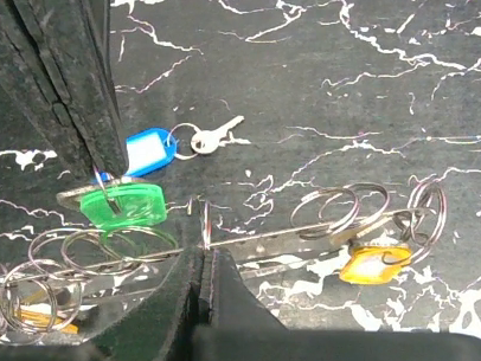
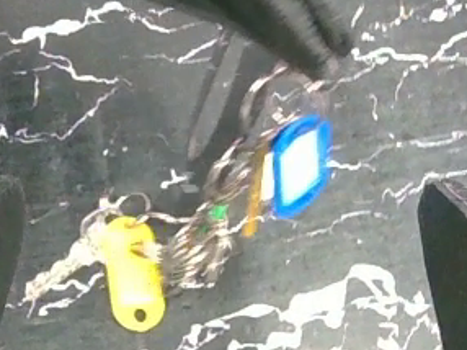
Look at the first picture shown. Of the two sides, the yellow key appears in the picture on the right.
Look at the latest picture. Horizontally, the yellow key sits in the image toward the left.
